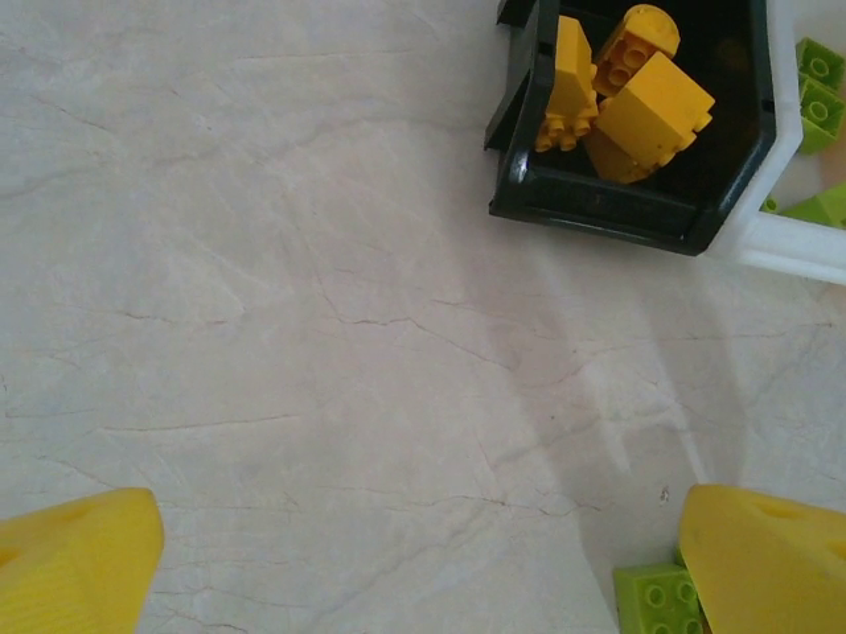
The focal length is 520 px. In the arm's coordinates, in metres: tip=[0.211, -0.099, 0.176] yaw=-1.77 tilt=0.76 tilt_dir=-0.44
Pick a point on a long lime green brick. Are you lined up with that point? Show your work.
Long lime green brick: pixel (824, 108)
Spot straight below the gripper: (345, 484)
Error right in the picture ~ 0.292 m
Error up in the picture ~ 0.221 m
Picture right, in the arm's axes = (cos(yaw), sin(yaw)) = (cos(-1.77), sin(-1.77)) = (-0.198, -0.980)
Picture up, in the arm's axes = (-sin(yaw), cos(yaw)) = (0.980, -0.198)
Move = error right * picture right + error up * picture up = 0.292 * (-0.198, -0.980) + 0.221 * (0.980, -0.198) = (0.159, -0.330) m
Goal = tip + move = (0.211, -0.099) + (0.159, -0.330) = (0.370, -0.429) m
Distance to move = sqrt(0.159**2 + (-0.330)**2) = 0.366 m
Lined up (within 0.02 m)? 0.366 >= 0.02, so no
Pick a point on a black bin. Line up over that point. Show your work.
Black bin: pixel (674, 210)
Spot straight below the gripper: (345, 484)
Error right in the picture ~ 0.161 m
Error up in the picture ~ 0.132 m
Picture right, in the arm's axes = (cos(yaw), sin(yaw)) = (cos(-1.77), sin(-1.77)) = (-0.198, -0.980)
Picture up, in the arm's axes = (-sin(yaw), cos(yaw)) = (0.980, -0.198)
Move = error right * picture right + error up * picture up = 0.161 * (-0.198, -0.980) + 0.132 * (0.980, -0.198) = (0.097, -0.184) m
Goal = tip + move = (0.211, -0.099) + (0.097, -0.184) = (0.308, -0.283) m
Distance to move = sqrt(0.097**2 + (-0.184)**2) = 0.208 m
Lined up already (within 0.02 m)? 0.208 >= 0.02, so no
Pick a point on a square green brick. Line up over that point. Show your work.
Square green brick: pixel (656, 595)
Spot straight below the gripper: (345, 484)
Error right in the picture ~ 0.144 m
Error up in the picture ~ -0.052 m
Picture right, in the arm's axes = (cos(yaw), sin(yaw)) = (cos(-1.77), sin(-1.77)) = (-0.198, -0.980)
Picture up, in the arm's axes = (-sin(yaw), cos(yaw)) = (0.980, -0.198)
Move = error right * picture right + error up * picture up = 0.144 * (-0.198, -0.980) + (-0.052) * (0.980, -0.198) = (-0.079, -0.131) m
Goal = tip + move = (0.211, -0.099) + (-0.079, -0.131) = (0.132, -0.230) m
Distance to move = sqrt((-0.079)**2 + (-0.131)**2) = 0.153 m
Lined up already (within 0.02 m)? 0.153 >= 0.02, so no
